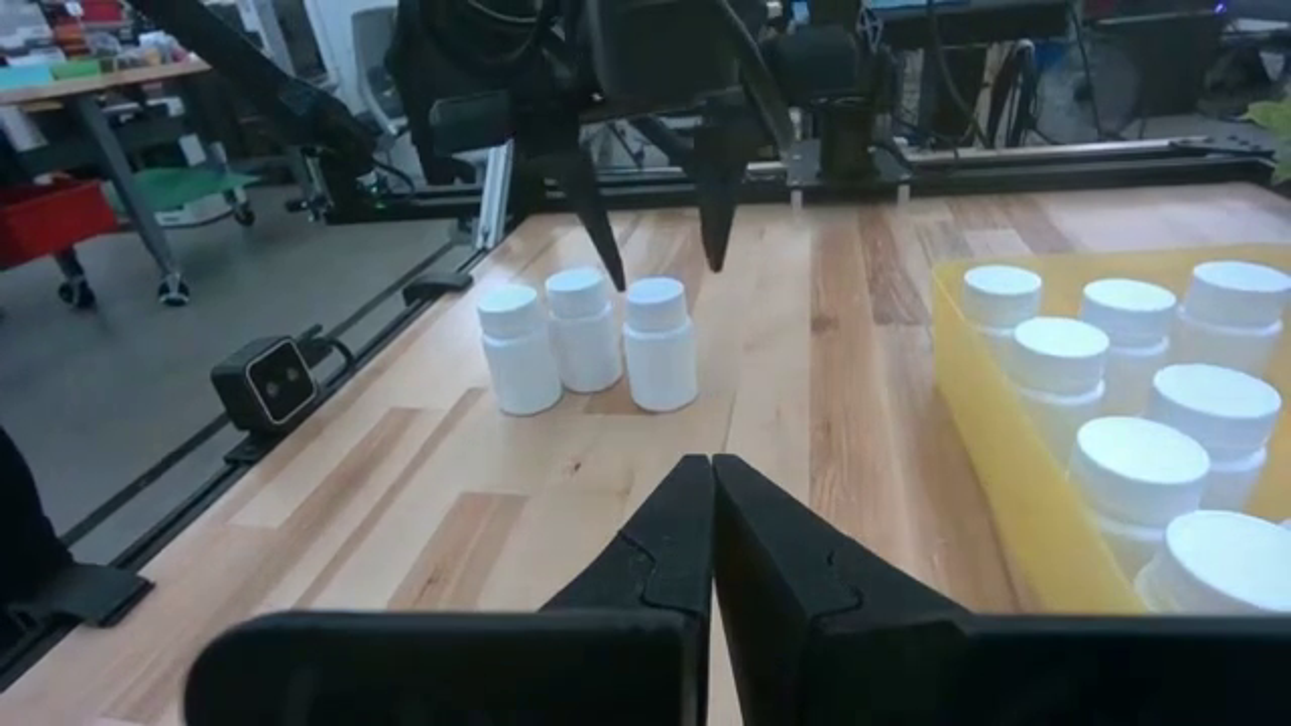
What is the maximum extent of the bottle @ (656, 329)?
7.6 centimetres
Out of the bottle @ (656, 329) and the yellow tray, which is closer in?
The yellow tray
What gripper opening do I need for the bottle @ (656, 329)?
3.9 centimetres
